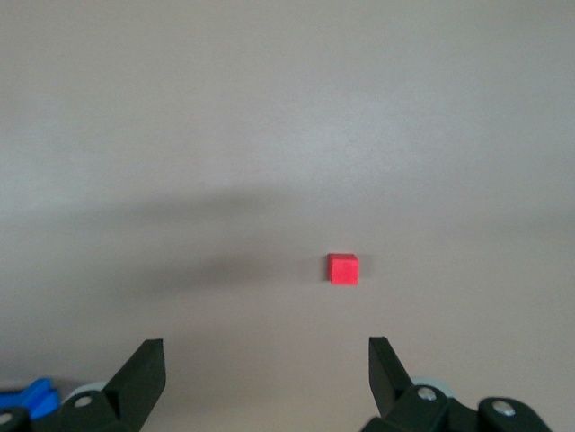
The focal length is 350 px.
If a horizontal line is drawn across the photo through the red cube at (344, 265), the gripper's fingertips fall below it.
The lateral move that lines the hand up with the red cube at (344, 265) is 8.6 cm to the right.
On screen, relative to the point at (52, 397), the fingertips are higher.
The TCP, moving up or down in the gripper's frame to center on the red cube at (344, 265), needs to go 3.8 cm down.
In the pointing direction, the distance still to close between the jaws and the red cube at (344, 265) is 29.6 cm.
